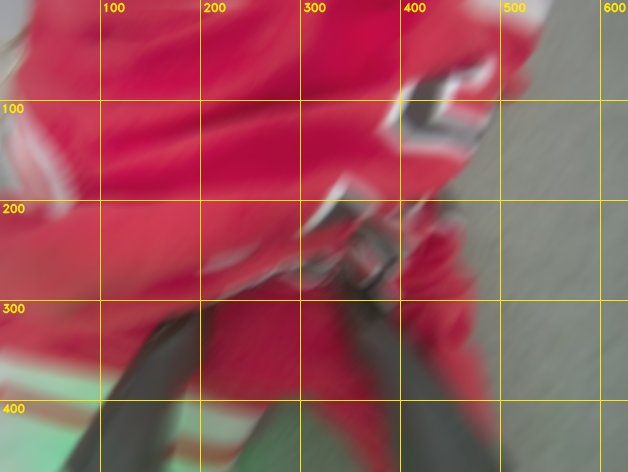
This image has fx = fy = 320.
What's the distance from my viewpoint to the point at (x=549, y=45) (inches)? 5.4 inches
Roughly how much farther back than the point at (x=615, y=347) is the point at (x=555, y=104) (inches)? 0.9 inches
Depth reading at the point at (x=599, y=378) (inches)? 4.0 inches
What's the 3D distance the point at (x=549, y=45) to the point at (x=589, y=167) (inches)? 2.2 inches
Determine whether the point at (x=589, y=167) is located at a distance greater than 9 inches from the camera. no
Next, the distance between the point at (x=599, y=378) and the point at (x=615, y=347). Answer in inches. 0.4 inches
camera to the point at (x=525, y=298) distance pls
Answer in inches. 4.2 inches
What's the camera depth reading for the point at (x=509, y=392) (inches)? 3.9 inches
